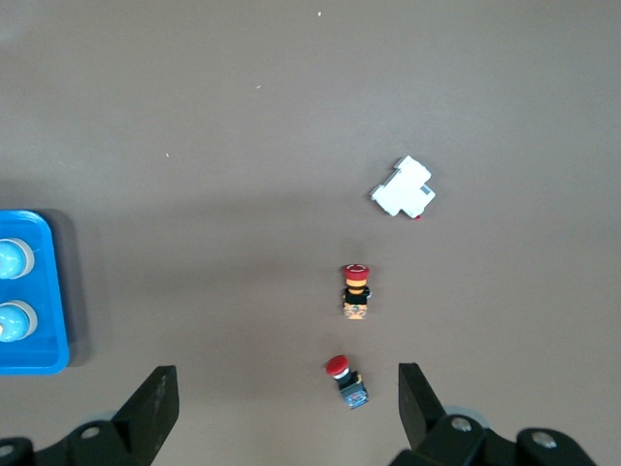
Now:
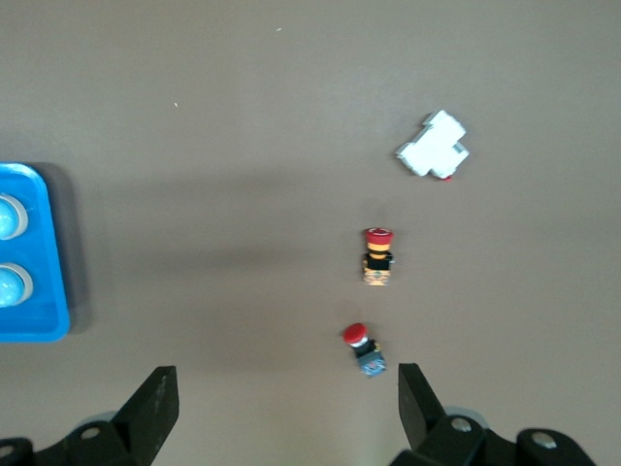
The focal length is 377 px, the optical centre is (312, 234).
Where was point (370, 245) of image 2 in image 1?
[348, 281]
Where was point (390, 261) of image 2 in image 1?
[367, 296]
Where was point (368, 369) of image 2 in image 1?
[351, 400]
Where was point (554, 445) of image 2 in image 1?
on the gripper
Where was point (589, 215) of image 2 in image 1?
[557, 249]
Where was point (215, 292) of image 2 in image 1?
[205, 326]
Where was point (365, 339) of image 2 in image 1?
[347, 370]
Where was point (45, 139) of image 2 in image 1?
[51, 187]
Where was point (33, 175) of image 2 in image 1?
[39, 220]
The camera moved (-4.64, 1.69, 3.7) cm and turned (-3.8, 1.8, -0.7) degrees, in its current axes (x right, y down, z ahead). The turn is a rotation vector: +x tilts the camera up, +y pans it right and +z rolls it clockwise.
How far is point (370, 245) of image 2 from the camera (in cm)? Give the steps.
Match in image 1: (348, 281)
Lens distortion: small
Without the rotation = (348, 281) rotated by (3.8, -1.8, 0.7) degrees = (335, 256)
Shift in x = 335 - 370 = -35 px
Pixels from centre = 335 - 312 = 23 px
Depth = (focal length * move right - pixels from centre * move ahead) / shift = (377 * (-4.64) - 23 * 3.7) / (-35) = (-1749.28 - 85.1) / (-35) = -1834.38 / (-35) = 52.4 cm
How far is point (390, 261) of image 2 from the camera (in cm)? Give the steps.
Match in image 1: (367, 296)
Lens distortion: small
Without the rotation = (367, 296) rotated by (3.8, -1.8, 0.7) degrees = (354, 271)
Shift in x = 354 - 390 = -36 px
Pixels from centre = 354 - 312 = 42 px
Depth = (focal length * move right - pixels from centre * move ahead) / shift = (377 * (-4.64) - 42 * 3.7) / (-36) = (-1749.28 - 155.4) / (-36) = -1904.68 / (-36) = 52.9 cm
